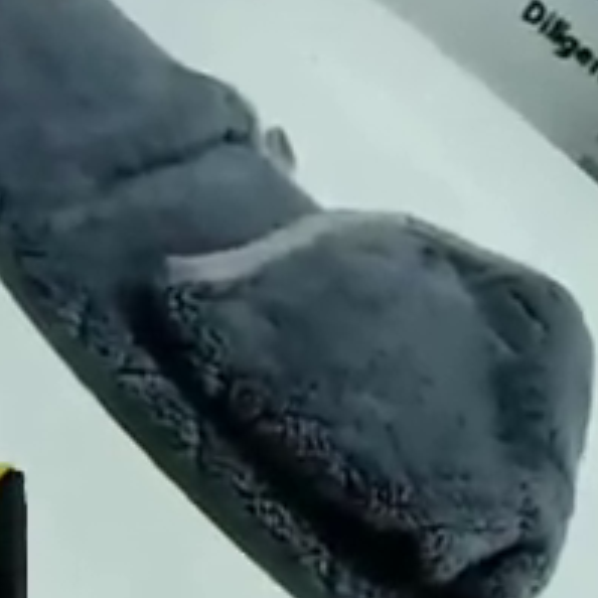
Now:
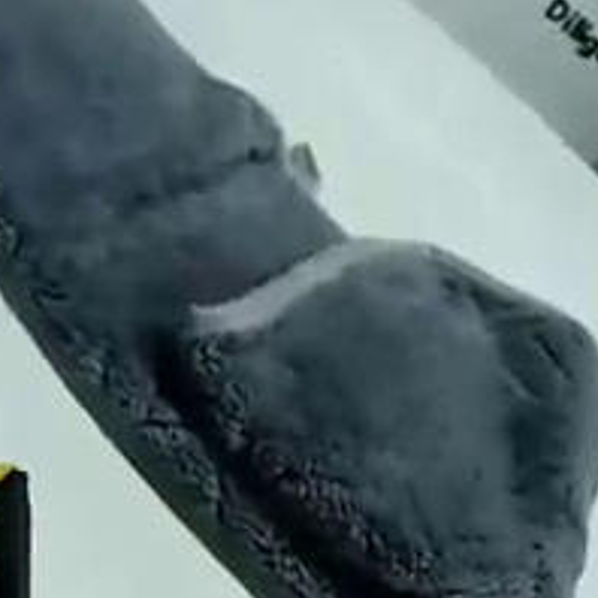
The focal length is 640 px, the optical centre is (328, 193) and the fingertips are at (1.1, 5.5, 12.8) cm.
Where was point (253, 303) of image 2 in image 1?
[228, 258]
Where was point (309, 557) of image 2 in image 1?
[290, 500]
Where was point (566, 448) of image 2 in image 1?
[545, 396]
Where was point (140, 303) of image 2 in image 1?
[118, 263]
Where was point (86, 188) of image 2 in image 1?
[63, 159]
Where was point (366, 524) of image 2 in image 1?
[345, 460]
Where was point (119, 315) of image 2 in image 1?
[97, 273]
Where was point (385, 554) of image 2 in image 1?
[364, 490]
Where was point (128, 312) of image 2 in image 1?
[106, 271]
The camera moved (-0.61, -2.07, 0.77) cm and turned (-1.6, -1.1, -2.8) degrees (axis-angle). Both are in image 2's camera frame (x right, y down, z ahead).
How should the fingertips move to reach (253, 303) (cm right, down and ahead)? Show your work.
In image 1: (228, 258)
Lens distortion: small
Without the rotation = (228, 258) rotated by (1.6, 1.1, 2.8) degrees = (238, 235)
Parallax in y = 235 − 303 = -68 px
Pixels from centre = 235 − 193 = 42 px
Depth = (focal length × move down − pixels from centre × move ahead) / parallax = (640 × (-2.07) − 42 × 0.77) / (-68) = (-1324.8 − 32.34) / (-68) = -1357.14 / (-68) = 20.0 cm
Right of the camera = (x − centre x) × depth / focal length = (253 − 328) × 20.0 / 640 = -2.3 cm
Down from the camera = (y − centre y) × depth / focal length = (303 − 193) × 20.0 / 640 = 3.4 cm
Offset = (right, down, depth) − fingertips = (-2.3, 3.4, 20.0) − (1.1, 5.5, 12.8) = (-3.4, -2.1, 7.2) cm
Between the fingers? no
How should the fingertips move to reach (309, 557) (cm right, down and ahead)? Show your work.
In image 1: (290, 500)
Lens distortion: too large to triangulate
Depth ≈ 15.2 cm
Right of the camera ≈ -0.5 cm
Down from the camera ≈ 9.8 cm
Offset = (right, down, depth) − fingertips = (-0.5, 9.8, 15.2) − (1.1, 5.5, 12.8) = (-1.6, 4.3, 2.4) cm
Between the fingers? no
